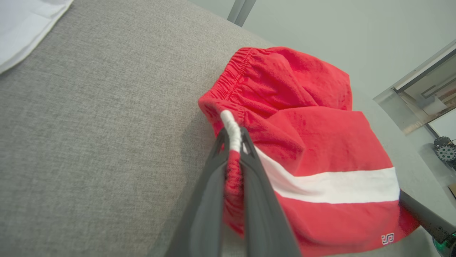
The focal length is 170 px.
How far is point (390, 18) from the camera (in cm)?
68.2
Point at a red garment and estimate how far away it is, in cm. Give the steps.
Position in the image: (282, 90)
Edges: (241, 49), (384, 245)
Span in pixels = √((384 - 241)² + (245 - 49)²) = 243 px
Real span ≈ 24.9 cm
Distance from the camera = focal length · real span / span in pixels = 170 · 24.9 / 243 = 17.4 cm
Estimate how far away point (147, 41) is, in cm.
17.9
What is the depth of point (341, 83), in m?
0.204
